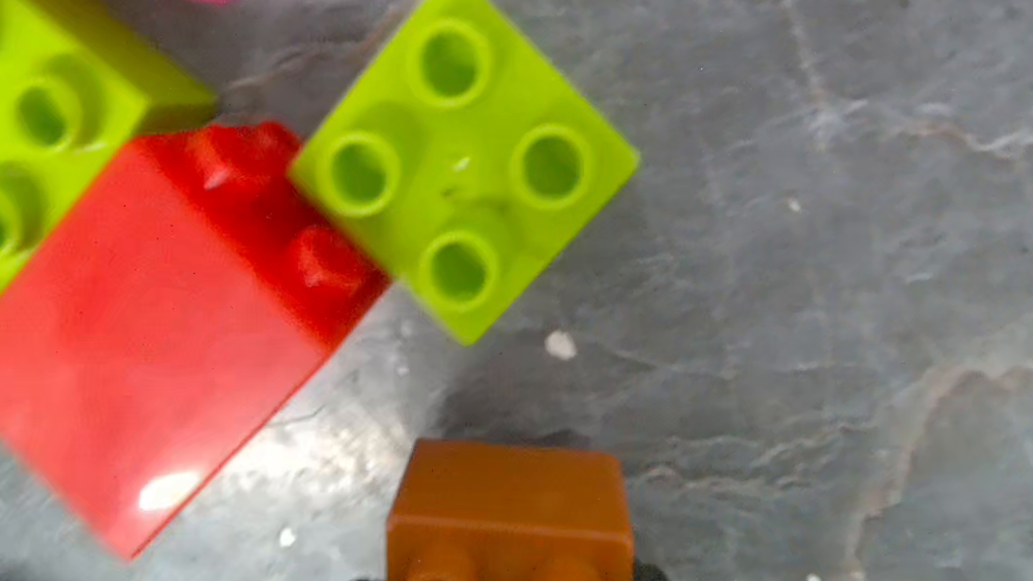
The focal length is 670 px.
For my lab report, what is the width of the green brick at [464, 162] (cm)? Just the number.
3.1
